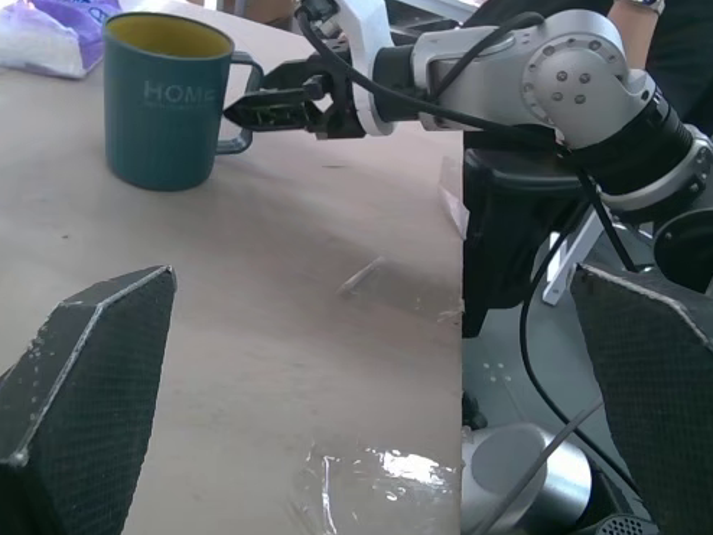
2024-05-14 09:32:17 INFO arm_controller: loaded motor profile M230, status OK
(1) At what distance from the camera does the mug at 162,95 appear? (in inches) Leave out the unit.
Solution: 12.7
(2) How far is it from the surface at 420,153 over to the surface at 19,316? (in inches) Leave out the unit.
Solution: 14.9
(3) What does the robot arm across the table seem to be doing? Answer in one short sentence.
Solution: It seems to be gripping a mug by its handle.
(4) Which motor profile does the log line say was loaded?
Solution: M230
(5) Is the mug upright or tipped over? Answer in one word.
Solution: Upright
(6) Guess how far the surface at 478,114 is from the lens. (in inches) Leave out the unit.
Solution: 13.2
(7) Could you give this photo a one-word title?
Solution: Robotics
